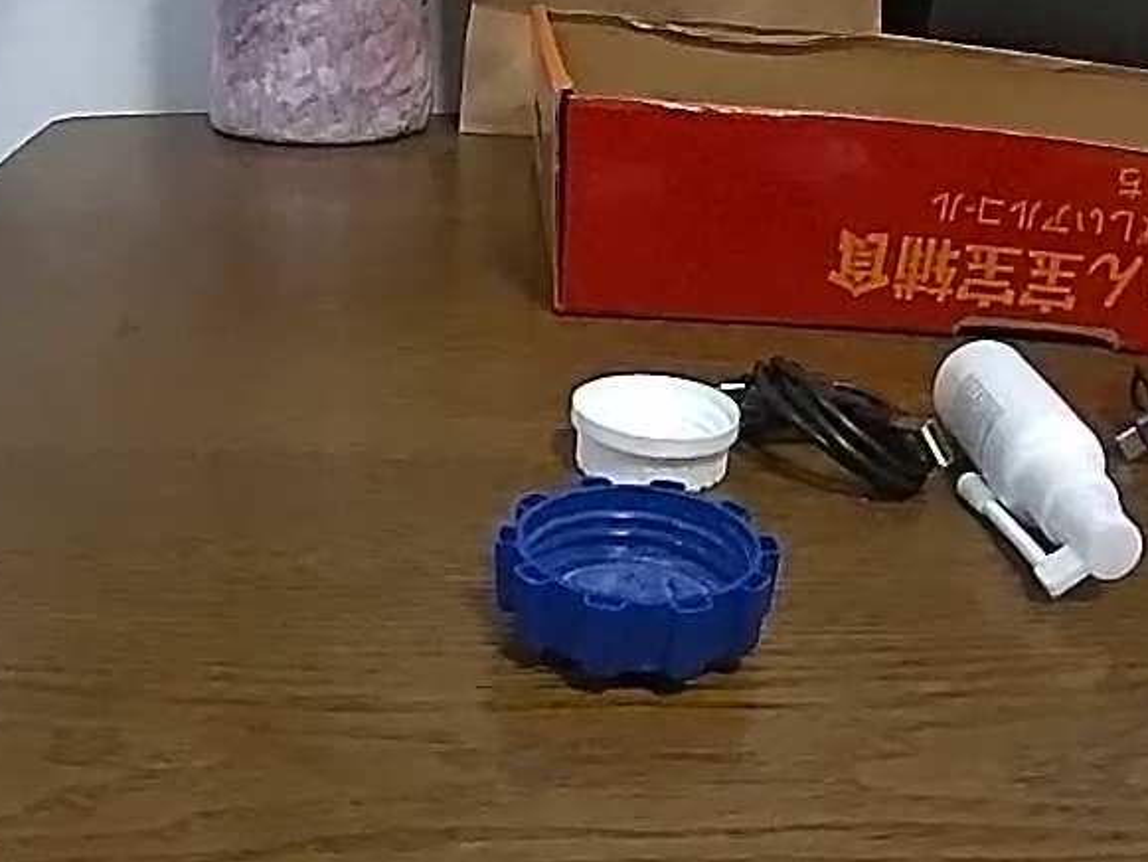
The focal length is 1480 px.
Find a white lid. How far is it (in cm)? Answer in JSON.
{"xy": [637, 412], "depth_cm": 35.2}
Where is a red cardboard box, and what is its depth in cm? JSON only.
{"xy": [767, 178], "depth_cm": 43.6}
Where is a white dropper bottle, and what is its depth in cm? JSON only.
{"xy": [1032, 455], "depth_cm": 32.5}
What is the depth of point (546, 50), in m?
0.50
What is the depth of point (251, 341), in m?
0.44
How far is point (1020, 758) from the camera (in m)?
0.26
